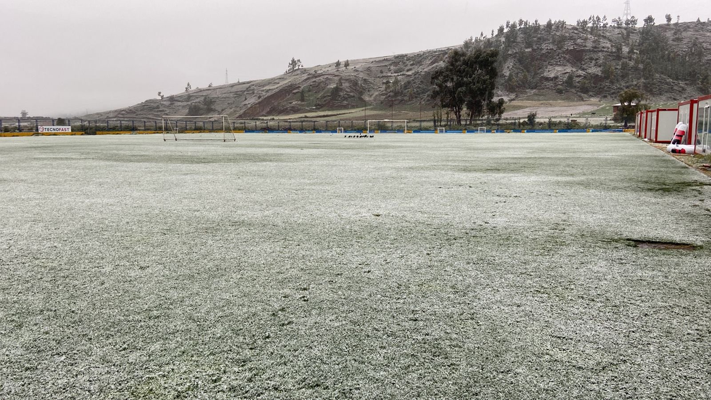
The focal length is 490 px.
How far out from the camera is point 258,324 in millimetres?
2438

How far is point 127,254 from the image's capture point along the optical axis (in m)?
3.74

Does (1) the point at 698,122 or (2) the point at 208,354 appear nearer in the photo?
(2) the point at 208,354

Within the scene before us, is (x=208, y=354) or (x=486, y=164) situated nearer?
(x=208, y=354)

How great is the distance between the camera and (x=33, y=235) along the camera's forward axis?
4352 mm

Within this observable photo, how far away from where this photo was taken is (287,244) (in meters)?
4.07

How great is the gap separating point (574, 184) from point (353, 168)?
4.85 meters

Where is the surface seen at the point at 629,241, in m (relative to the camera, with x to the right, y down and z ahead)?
(2.33, 0.35, 4.16)

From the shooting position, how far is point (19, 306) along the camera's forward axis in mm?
2662

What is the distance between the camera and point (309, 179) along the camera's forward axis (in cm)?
890

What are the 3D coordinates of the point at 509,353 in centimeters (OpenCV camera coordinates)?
(67, 67, 213)

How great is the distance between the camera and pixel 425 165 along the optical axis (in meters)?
12.1

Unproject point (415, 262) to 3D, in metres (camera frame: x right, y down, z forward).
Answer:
(0.44, 0.45, 3.55)

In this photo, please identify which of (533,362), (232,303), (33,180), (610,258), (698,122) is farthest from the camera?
(698,122)

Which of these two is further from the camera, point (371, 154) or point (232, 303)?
point (371, 154)

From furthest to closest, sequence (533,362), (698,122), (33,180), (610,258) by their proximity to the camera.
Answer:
1. (698,122)
2. (33,180)
3. (610,258)
4. (533,362)

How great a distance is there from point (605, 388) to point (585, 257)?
1.96 meters

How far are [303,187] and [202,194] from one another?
1.57m

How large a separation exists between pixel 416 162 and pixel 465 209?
7.55 m

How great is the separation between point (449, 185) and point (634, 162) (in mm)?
7408

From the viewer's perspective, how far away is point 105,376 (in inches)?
76.6

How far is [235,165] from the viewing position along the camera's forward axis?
12172 mm

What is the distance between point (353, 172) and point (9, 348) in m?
8.32
